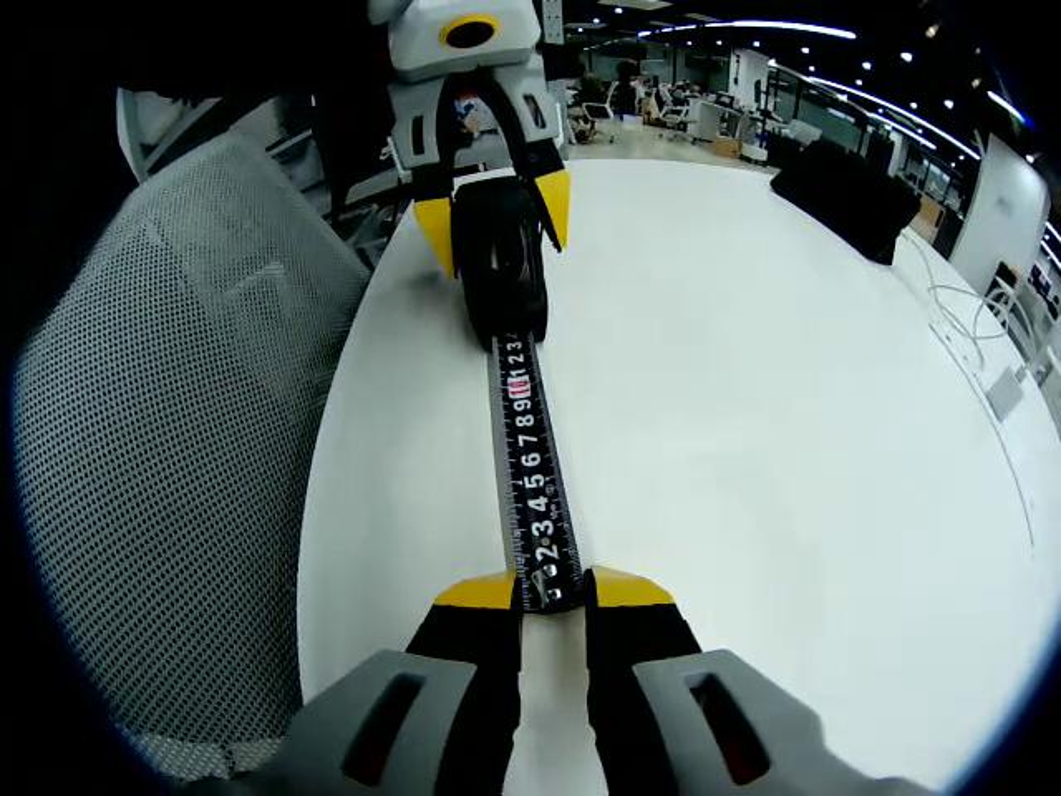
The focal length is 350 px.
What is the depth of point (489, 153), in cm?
78.7
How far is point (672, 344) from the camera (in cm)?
19.7
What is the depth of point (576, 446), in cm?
16.1
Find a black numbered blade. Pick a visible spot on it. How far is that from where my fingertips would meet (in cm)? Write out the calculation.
Where the fingertips would meet: pixel (554, 568), depth ≈ 12.5 cm
Black numbered blade: pixel (547, 564), depth ≈ 12.0 cm
Forward = object depth - fingertip depth = 12.0 - 12.5 = -0.5 cm
Right of the fingertips ≈ -0.3 cm
Down from the fingertips ≈ -0.4 cm
Distance = √(forward² + right² + down²) = √((-0.5)² + (-0.3)² + (-0.4)²) = 0.7 cm
